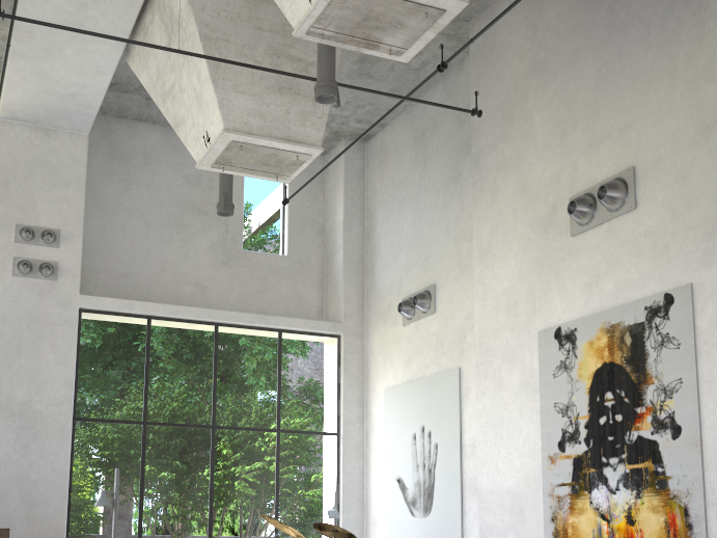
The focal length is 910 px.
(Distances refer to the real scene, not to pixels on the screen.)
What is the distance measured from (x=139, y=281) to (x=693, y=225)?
9.52m

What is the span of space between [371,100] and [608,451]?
8054 millimetres

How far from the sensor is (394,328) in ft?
50.0

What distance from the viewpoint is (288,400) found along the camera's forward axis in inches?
1474

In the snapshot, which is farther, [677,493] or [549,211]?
[549,211]

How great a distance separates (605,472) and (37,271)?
29.6 feet

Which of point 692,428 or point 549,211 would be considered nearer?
point 692,428

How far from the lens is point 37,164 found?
47.4ft

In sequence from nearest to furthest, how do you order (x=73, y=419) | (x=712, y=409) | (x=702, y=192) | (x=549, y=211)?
(x=712, y=409)
(x=702, y=192)
(x=549, y=211)
(x=73, y=419)

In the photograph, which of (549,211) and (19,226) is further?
(19,226)

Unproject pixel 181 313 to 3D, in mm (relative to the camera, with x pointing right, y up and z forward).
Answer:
(-2913, -721, 14832)

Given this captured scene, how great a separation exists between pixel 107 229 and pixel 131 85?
239 centimetres

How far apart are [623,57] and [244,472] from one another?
2459 cm

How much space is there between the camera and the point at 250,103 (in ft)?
34.2

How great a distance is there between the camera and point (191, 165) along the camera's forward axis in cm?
1646

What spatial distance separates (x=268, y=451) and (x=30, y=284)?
19980mm

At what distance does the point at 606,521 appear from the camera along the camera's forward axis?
9.37 m

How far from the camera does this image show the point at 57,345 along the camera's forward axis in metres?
13.8

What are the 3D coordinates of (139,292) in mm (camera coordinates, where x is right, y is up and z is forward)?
(-3741, -396, 15431)

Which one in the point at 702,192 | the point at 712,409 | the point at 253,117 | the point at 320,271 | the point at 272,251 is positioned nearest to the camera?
the point at 712,409

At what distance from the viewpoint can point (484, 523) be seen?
1135 centimetres

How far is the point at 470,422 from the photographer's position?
1278 cm

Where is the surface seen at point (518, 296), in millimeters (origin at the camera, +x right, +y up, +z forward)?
(1957, -352, 11390)
